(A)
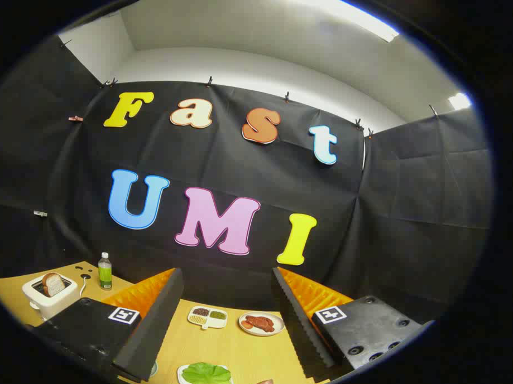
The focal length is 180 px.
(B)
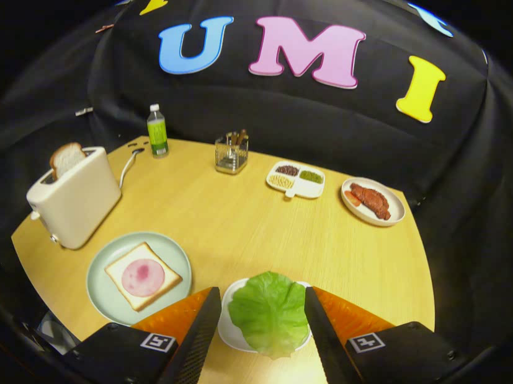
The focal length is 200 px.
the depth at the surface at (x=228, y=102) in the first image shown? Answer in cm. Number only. 93.0
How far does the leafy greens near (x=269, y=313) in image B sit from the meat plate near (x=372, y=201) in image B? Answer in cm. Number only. 41.3
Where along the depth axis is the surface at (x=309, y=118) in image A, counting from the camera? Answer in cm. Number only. 102.2
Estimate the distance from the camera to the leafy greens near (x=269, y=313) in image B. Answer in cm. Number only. 22.8
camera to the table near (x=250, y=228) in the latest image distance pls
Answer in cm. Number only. 40.9
